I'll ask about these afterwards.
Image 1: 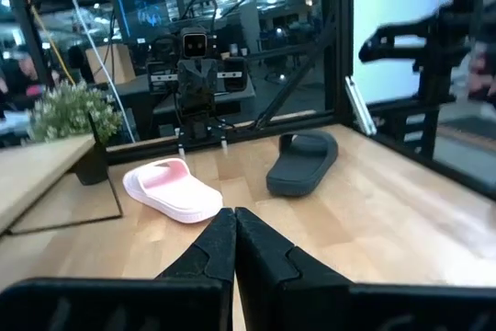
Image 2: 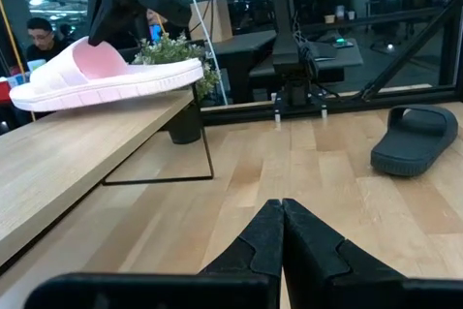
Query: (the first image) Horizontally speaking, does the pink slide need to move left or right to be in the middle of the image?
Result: Right.
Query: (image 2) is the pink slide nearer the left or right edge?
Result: Left.
